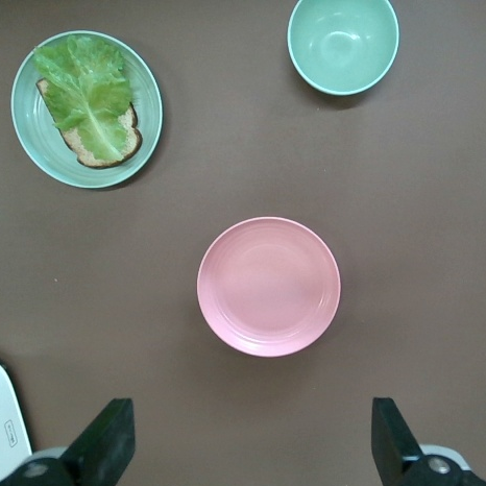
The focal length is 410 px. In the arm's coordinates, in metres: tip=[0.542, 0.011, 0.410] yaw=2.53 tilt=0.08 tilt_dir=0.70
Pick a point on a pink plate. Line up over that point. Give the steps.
Pink plate: pixel (268, 276)
Spot straight below the gripper: (278, 249)
Error right in the picture ~ -0.015 m
Error up in the picture ~ -0.039 m
Picture right, in the arm's axes = (cos(yaw), sin(yaw)) = (cos(2.53), sin(2.53)) = (-0.819, 0.574)
Picture up, in the arm's axes = (-sin(yaw), cos(yaw)) = (-0.574, -0.819)
Move = error right * picture right + error up * picture up = -0.015 * (-0.819, 0.574) + (-0.039) * (-0.574, -0.819) = (0.035, 0.023) m
Goal = tip + move = (0.542, 0.011) + (0.035, 0.023) = (0.577, 0.034) m
Length of the move = sqrt(0.035**2 + 0.023**2) = 0.042 m
Lined up to begin with (within 0.02 m)? 0.042 >= 0.02, so no
